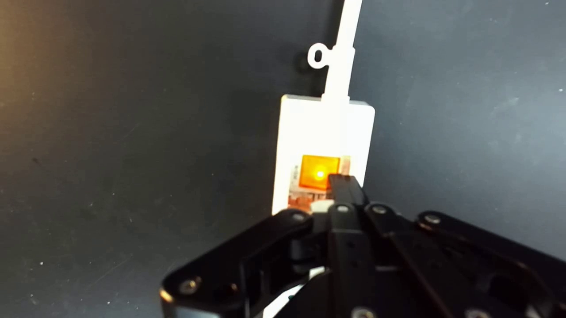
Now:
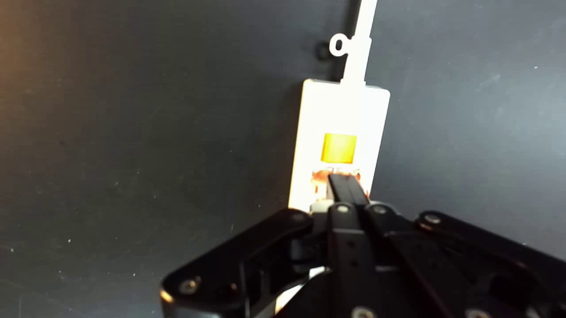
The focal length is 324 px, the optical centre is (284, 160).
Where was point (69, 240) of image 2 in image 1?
[41, 263]
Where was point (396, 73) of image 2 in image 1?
[398, 93]
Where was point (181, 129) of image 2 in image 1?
[160, 148]
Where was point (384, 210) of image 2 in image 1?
on the gripper
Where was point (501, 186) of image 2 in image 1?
[518, 222]
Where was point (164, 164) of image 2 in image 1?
[141, 186]
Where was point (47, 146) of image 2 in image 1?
[19, 163]
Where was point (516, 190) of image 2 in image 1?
[536, 227]
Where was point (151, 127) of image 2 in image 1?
[127, 146]
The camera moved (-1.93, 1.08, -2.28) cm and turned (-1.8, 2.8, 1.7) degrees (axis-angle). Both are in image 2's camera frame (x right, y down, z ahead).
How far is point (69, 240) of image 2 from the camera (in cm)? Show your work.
Match in image 1: (41, 263)
Lens distortion: small
With the camera's turn undone = (41, 263) rotated by (1.8, -2.8, -1.7) degrees = (21, 263)
Parallax in x = 21 - 69 = -48 px
Pixels from centre = 21 - 284 = -263 px
Depth = (focal length · move right - pixels from centre · move ahead) / parallax = (324 · (-1.93) - (-263) · (-2.28)) / (-48) = (-625.32 - 599.64) / (-48) = -1224.96 / (-48) = 25.5 cm
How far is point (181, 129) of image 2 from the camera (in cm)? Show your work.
Match in image 1: (160, 148)
Lens distortion: small
With the camera's turn undone = (160, 148) rotated by (1.8, -2.8, -1.7) degrees = (141, 141)
Parallax in x = 141 - 181 = -40 px
Pixels from centre = 141 - 284 = -143 px
Depth = (focal length · move right - pixels from centre · move ahead) / parallax = (324 · (-1.93) - (-143) · (-2.28)) / (-40) = (-625.32 - 326.04) / (-40) = -951.36 / (-40) = 23.8 cm
